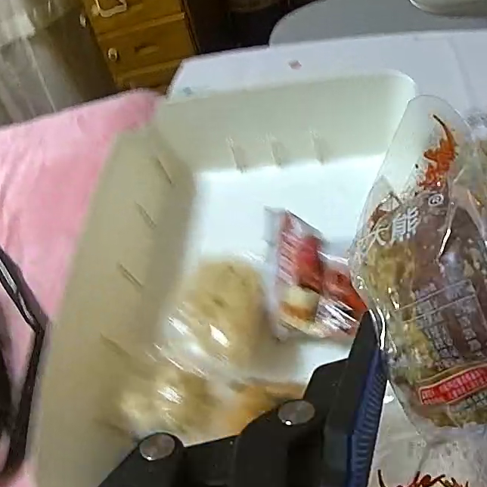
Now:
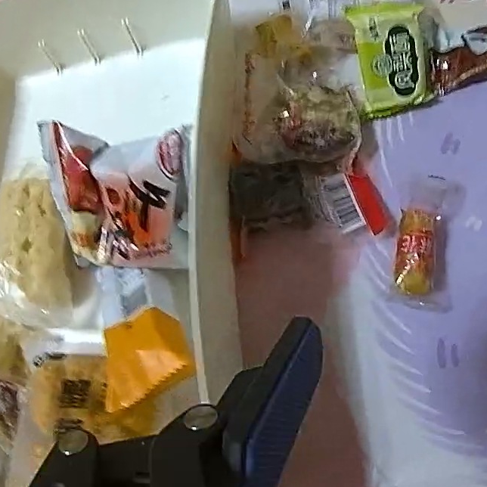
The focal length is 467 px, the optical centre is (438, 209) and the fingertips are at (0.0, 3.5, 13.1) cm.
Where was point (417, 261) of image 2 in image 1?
out of view
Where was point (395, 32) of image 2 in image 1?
out of view
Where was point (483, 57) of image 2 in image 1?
out of view
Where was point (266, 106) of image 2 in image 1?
[448, 205]
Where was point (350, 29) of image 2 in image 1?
out of view
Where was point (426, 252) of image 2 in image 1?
out of view
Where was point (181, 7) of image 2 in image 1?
[366, 126]
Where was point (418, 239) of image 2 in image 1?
out of view
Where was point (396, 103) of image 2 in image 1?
out of view
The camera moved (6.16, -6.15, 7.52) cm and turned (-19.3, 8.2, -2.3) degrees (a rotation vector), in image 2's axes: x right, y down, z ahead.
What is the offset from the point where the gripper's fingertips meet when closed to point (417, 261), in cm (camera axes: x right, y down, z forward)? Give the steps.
Same point in image 1: out of view, so can't triangulate
Depth by eye: about 24.6 cm
Right of the camera = (x - centre x) * depth / focal length = (417 - 438) * 24.6 / 467 = -1.1 cm
Down from the camera = (y - centre y) * depth / focal length = (261 - 209) * 24.6 / 467 = 2.7 cm
From the fingertips = (right, down, depth) - fingertips = (-1.1, 2.7, 24.6) - (0.0, 3.5, 13.1) = (-1.1, -0.8, 11.5) cm
Between the fingers? no
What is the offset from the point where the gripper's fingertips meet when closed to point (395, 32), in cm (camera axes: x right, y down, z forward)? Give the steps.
Same point in image 1: out of view, so can't triangulate
Depth by eye: about 26.5 cm
Right of the camera: about -2.6 cm
Down from the camera: about -10.6 cm
From the fingertips = (right, down, depth) - fingertips = (-2.6, -10.6, 26.5) - (0.0, 3.5, 13.1) = (-2.6, -14.1, 13.4) cm
Between the fingers? no
